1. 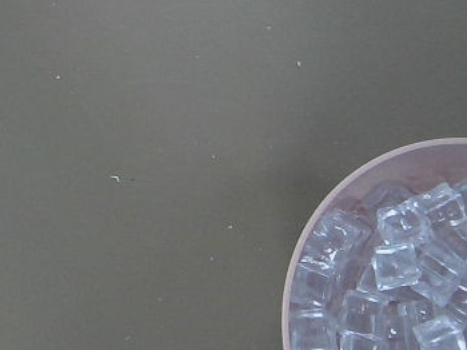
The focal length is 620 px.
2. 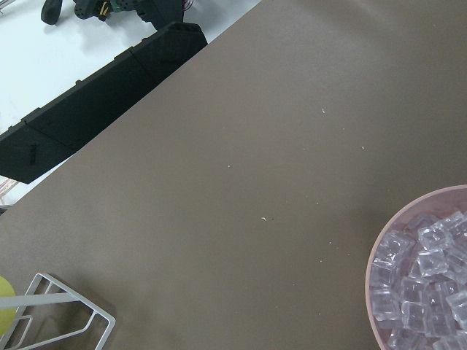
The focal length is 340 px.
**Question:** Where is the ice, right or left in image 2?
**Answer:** right

